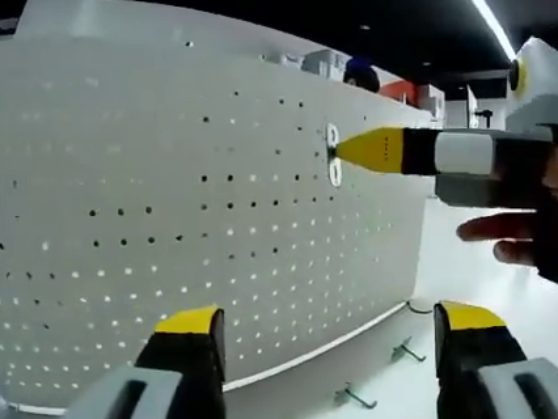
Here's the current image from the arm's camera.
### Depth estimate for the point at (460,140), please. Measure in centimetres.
11.1 cm.

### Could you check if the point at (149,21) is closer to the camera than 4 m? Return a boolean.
True

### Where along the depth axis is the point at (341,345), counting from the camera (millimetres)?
385 mm.

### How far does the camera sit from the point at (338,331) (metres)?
0.386 m.

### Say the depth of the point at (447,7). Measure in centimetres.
199.8 cm.

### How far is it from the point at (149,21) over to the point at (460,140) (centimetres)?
295.1 cm.

